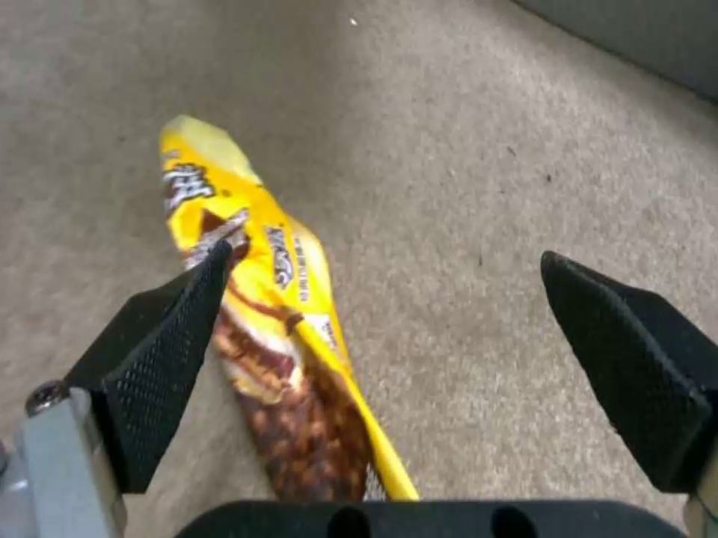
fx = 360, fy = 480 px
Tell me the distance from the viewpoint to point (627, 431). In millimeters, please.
85 mm.
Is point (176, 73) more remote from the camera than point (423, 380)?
Yes.
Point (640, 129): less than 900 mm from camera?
Yes.
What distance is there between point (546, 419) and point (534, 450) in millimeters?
18 mm.
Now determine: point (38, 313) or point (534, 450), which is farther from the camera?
Point (534, 450).
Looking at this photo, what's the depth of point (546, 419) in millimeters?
212 mm.
